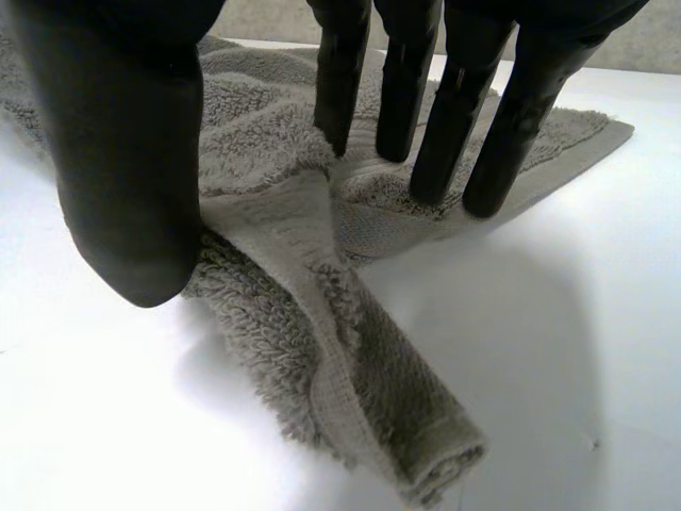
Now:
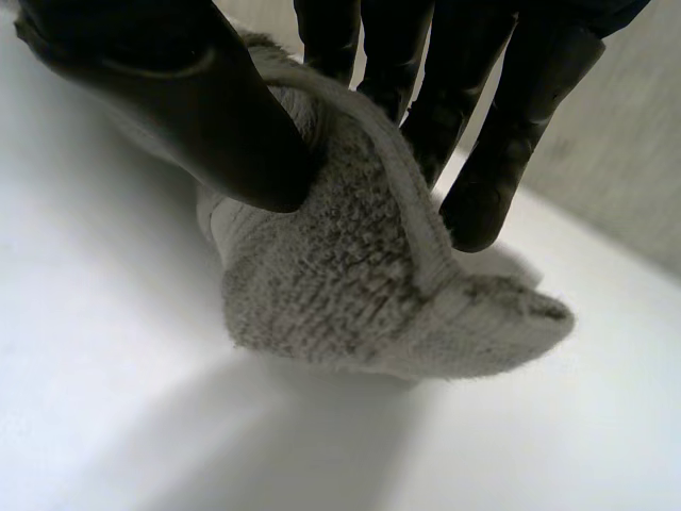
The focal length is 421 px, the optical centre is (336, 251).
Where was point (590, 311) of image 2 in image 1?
[663, 131]
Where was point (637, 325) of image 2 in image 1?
out of view
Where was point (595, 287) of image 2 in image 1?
[656, 112]
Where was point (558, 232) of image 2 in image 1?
[586, 84]
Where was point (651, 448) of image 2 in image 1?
out of view
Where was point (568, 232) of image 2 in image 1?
[598, 81]
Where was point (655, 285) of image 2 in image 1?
out of view
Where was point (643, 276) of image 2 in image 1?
out of view
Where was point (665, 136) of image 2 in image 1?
out of view
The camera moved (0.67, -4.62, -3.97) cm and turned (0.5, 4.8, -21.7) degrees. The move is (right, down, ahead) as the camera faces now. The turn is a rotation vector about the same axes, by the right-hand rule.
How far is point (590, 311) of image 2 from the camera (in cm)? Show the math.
Match in image 1: (663, 131)
Lens distortion: small
With the camera's turn undone = (663, 131) rotated by (-0.5, -4.8, 21.7) degrees = (629, 257)
Parallax in y = 257 − 311 = -54 px
Pixels from centre = 257 − 251 = 6 px
Depth = (focal length × move down − pixels from centre × move ahead) / parallax = (421 × (-4.62) − 6 × (-3.97)) / (-54) = (-1945.02 − (-23.82)) / (-54) = -1921.2 / (-54) = 35.6 cm
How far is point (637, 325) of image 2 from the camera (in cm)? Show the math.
Match in image 1: out of view, so can't triangulate
Estimated depth ≈ 36.9 cm
